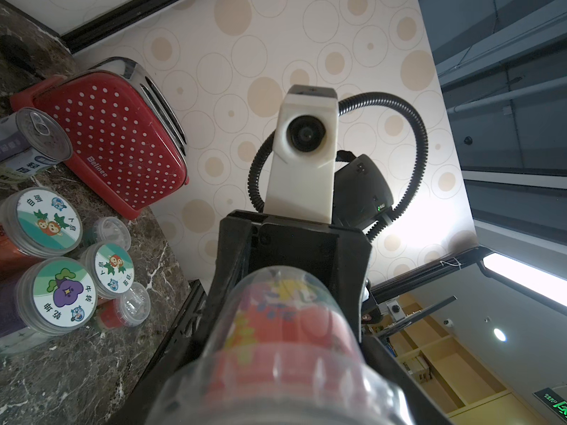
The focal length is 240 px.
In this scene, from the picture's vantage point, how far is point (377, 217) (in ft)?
0.764

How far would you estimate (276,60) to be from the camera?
0.692 metres

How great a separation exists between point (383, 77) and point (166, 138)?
0.627 meters

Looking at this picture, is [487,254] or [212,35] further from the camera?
[487,254]

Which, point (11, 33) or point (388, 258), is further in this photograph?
point (388, 258)

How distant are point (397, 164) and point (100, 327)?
0.816 metres

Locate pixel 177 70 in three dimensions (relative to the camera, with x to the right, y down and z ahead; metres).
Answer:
(-0.311, -0.389, 0.684)

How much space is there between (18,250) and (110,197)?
0.836 feet

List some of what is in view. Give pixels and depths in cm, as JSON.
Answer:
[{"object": "pull-tab can", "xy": [18, 147], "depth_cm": 30.3}]

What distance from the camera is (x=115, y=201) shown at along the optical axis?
49.9cm

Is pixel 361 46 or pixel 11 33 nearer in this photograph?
pixel 11 33

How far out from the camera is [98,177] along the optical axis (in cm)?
46.3

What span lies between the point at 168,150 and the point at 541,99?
290.3cm

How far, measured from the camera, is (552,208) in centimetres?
211.1

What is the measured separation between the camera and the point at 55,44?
0.548 m

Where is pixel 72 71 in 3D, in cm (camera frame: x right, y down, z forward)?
(-52.7, -33.2, 57.5)

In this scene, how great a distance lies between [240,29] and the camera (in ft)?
2.210

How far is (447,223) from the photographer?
0.797 meters
